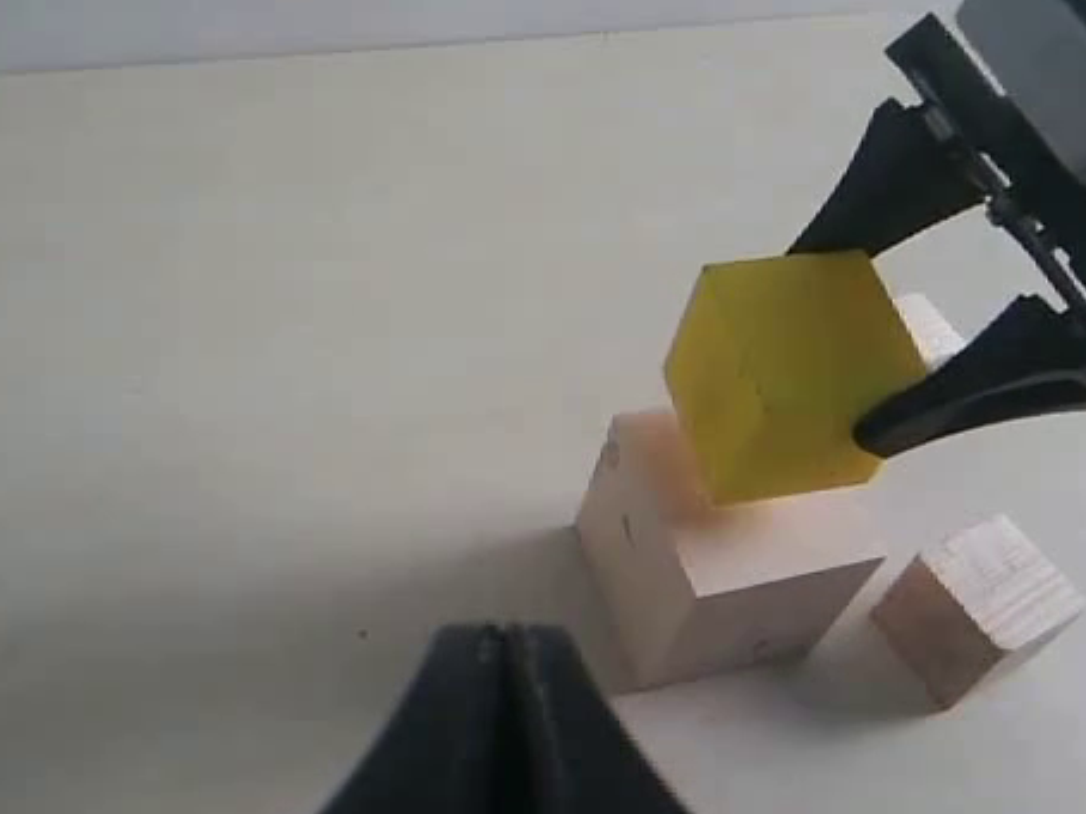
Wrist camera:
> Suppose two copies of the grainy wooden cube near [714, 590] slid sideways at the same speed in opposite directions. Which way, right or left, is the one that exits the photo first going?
Right
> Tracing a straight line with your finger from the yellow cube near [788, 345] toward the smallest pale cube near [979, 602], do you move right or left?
Right
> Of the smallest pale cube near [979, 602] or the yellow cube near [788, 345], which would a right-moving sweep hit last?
The smallest pale cube
